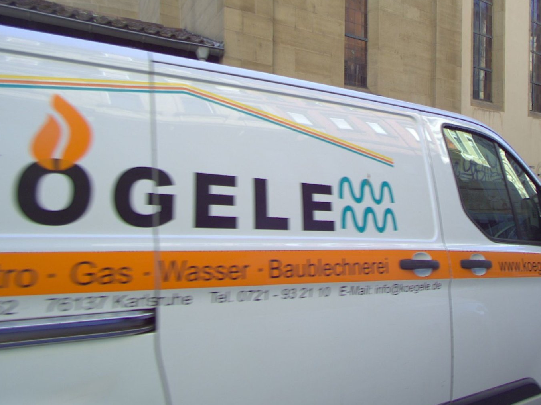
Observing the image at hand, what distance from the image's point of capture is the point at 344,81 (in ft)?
5.04

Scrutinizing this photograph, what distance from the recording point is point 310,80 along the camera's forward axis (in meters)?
1.39

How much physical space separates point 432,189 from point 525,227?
800mm

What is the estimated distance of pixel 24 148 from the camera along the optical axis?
3.87 feet

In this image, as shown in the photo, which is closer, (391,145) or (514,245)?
(391,145)

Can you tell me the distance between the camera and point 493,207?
1.89 m

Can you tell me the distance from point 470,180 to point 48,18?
5.69 ft

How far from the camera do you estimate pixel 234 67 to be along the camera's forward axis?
1.44 meters

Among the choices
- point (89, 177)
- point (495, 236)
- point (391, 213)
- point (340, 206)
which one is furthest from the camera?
point (495, 236)

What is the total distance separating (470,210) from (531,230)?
71 centimetres

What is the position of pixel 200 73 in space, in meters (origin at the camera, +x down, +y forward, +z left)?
(-0.37, 1.18, 0.20)

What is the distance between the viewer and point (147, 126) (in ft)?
4.18

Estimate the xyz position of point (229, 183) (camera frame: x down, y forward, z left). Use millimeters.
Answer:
(-61, 1316, 133)

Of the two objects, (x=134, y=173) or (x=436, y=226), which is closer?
(x=134, y=173)

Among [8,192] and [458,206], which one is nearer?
[8,192]

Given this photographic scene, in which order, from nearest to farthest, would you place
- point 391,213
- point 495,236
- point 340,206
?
point 340,206
point 391,213
point 495,236

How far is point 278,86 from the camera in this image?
1.51 metres

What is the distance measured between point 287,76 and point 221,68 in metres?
0.24

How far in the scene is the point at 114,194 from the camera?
1.15 meters

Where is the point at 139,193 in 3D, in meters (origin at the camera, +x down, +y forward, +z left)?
(-0.03, 1.18, 0.38)

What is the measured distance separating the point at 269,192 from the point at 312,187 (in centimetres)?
33

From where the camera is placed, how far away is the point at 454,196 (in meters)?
1.81

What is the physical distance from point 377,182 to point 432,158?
0.54m
